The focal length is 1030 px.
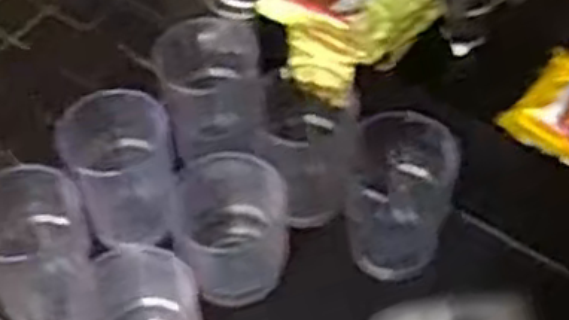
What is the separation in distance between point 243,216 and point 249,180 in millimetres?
27

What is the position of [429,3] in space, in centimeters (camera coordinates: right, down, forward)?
(11.8, -12.7, 83.9)

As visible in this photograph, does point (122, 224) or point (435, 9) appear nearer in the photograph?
point (122, 224)

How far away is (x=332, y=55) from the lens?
31.33 inches

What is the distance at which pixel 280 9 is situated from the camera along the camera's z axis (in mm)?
819

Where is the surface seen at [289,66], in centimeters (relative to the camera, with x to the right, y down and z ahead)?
(0.4, -7.5, 82.0)

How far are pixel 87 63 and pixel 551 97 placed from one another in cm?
45.8

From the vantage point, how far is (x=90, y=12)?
103.5 cm

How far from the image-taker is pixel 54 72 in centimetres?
99.0

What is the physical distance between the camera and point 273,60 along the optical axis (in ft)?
2.732

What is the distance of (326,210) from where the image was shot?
80.5 centimetres

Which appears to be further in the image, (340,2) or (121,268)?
(340,2)

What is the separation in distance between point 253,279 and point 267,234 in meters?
0.034

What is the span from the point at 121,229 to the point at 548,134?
1.042ft

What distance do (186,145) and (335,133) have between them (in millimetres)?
119

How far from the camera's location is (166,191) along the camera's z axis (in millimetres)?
765

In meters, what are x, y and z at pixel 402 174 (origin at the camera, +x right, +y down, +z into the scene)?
(0.088, 0.011, 0.768)

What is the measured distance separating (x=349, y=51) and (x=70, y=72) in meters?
0.327

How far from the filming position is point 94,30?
102.1cm

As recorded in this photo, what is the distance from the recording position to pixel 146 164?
0.767 meters
